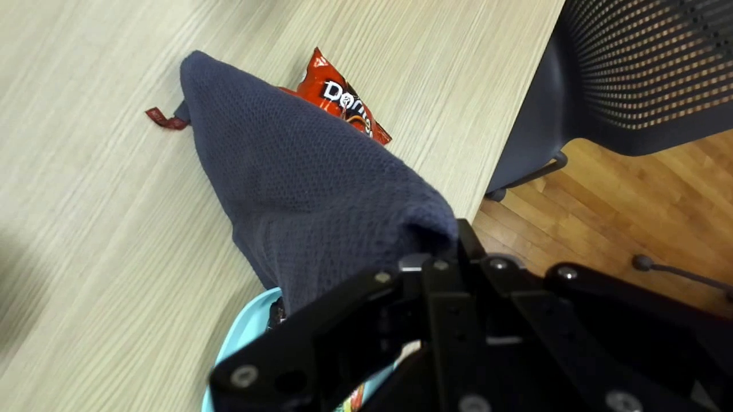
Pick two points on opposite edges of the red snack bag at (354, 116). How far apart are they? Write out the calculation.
Real span ≈ 11.8 cm
Edge pixels: (305, 73), (386, 143)
Span in pixels = sqrt((386 - 305)^2 + (143 - 73)^2) = 107 px
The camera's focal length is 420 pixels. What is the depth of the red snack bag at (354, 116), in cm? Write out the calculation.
Depth = focal length * real span / span in pixels = 420 * 11.8 / 107 = 46.3 cm
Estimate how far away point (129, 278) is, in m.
0.410
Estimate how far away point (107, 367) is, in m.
0.399
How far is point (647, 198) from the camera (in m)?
1.606
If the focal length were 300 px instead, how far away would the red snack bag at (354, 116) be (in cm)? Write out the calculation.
Depth = focal length * real span / span in pixels = 300 * 11.8 / 107 = 33.1 cm
